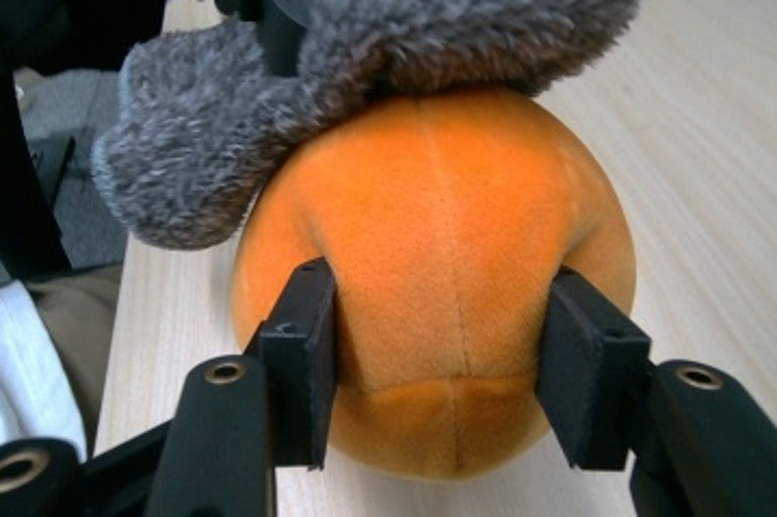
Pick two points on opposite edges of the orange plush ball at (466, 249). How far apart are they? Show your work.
True size ≈ 6.9 cm
Edge pixels: (340, 370), (579, 141)
Apparent size = √((579 − 340)² + (370 − 141)²) = 331 px
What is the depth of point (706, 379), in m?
0.066
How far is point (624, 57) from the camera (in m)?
0.375
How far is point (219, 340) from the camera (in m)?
0.219
